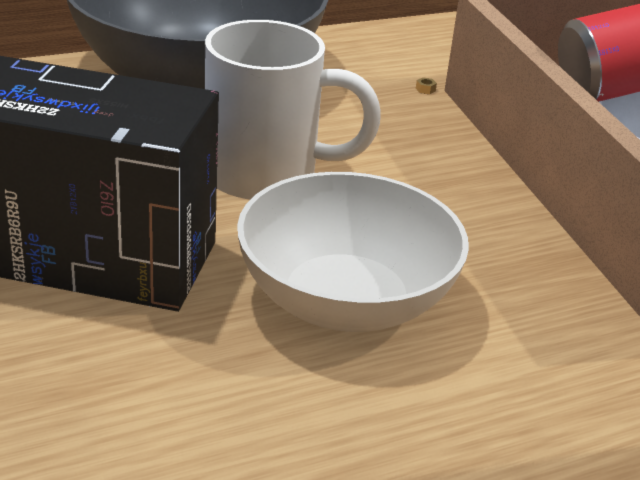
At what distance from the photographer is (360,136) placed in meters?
0.63

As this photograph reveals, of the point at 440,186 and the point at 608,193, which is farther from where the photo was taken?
the point at 440,186

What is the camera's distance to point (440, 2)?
3396 millimetres

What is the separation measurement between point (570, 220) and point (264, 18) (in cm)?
29.6

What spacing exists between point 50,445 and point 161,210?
12.0 centimetres

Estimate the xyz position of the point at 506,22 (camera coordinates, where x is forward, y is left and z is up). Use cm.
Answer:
(68.8, -12.2, 14.2)

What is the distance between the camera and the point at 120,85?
1.742 feet

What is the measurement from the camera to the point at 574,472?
46.3 cm

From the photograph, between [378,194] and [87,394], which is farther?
[378,194]

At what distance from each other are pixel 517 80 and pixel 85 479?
1.219 feet

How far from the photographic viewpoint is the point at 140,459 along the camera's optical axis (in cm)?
45.1

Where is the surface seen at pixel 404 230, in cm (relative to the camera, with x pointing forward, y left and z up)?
(57.7, -4.6, 0.5)

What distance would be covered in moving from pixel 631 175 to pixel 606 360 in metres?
0.10

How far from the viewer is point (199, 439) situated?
46.3cm

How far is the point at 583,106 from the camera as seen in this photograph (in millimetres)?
594

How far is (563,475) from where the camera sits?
1.514 feet

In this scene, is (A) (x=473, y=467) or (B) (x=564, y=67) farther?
(B) (x=564, y=67)
